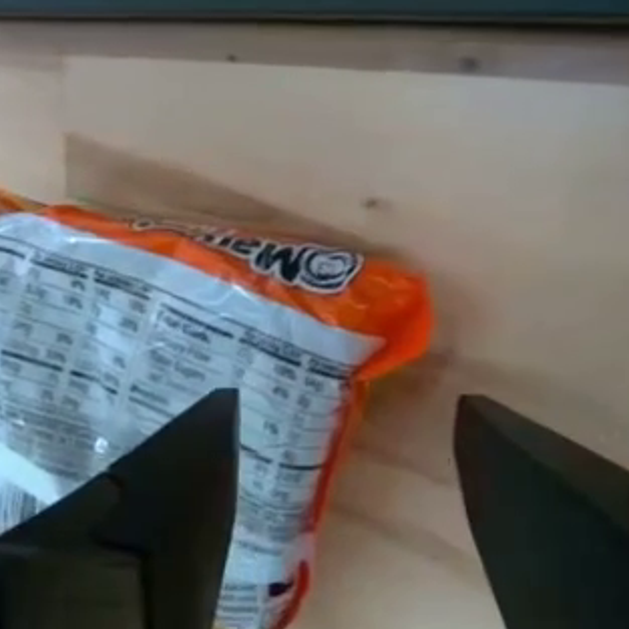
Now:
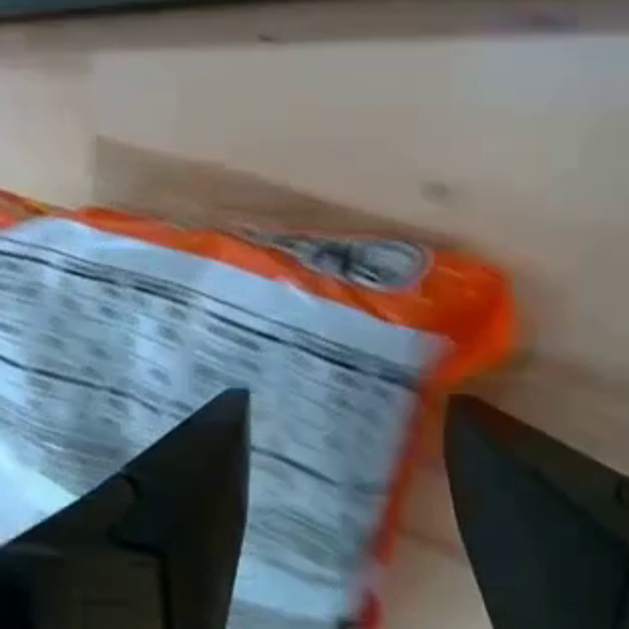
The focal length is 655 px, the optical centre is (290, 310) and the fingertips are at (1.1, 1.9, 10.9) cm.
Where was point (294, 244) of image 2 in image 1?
[245, 249]
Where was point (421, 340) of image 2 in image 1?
[351, 340]
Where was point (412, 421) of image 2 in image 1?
[341, 409]
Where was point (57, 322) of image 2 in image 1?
[27, 309]
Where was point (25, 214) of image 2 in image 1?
[1, 208]
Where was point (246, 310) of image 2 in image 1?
[198, 306]
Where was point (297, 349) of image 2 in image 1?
[242, 343]
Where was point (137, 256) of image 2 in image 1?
[102, 252]
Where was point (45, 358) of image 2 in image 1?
[14, 341]
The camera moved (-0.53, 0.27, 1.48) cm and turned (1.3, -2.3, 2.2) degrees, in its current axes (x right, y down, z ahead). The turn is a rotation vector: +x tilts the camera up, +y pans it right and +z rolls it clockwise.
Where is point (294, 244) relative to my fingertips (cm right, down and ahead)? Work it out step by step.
Match in image 1: (245, 249)
Lens distortion: small
With the camera's turn undone = (245, 249) rotated by (-1.3, 2.3, -2.2) degrees = (269, 265)
Shift in x = 269 - 294 = -25 px
Pixels from centre = 269 - 290 = -21 px
Depth = (focal length · move right - pixels from centre · move ahead) / shift = (655 · (-0.53) - (-21) · 1.48) / (-25) = (-347.15 - (-31.08)) / (-25) = -316.07 / (-25) = 12.6 cm
Right of the camera = (x - centre x) · depth / focal length = (294 - 290) · 12.6 / 655 = 0.1 cm
Down from the camera = (y - centre y) · depth / focal length = (244 - 310) · 12.6 / 655 = -1.3 cm
Offset = (right, down, depth) - fingertips = (0.1, -1.3, 12.6) - (1.1, 1.9, 10.9) = (-1.0, -3.2, 1.7) cm
If I closed now, would that point be between the fingertips? no
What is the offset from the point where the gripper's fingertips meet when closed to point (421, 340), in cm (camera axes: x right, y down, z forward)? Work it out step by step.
Match in image 1: (351, 340)
Lens distortion: small
With the camera's turn undone = (351, 340) rotated by (-1.3, 2.3, -2.2) degrees = (379, 352)
Shift in x = 379 - 421 = -42 px
Pixels from centre = 379 - 290 = 89 px
Depth = (focal length · move right - pixels from centre · move ahead) / shift = (655 · (-0.53) - 89 · 1.48) / (-42) = (-347.15 - 131.72) / (-42) = -478.87 / (-42) = 11.4 cm
Right of the camera = (x - centre x) · depth / focal length = (421 - 290) · 11.4 / 655 = 2.3 cm
Down from the camera = (y - centre y) · depth / focal length = (340 - 310) · 11.4 / 655 = 0.5 cm
Offset = (right, down, depth) - fingertips = (2.3, 0.5, 11.4) - (1.1, 1.9, 10.9) = (1.2, -1.4, 0.5) cm
If I closed now, would that point be between the fingertips? maybe
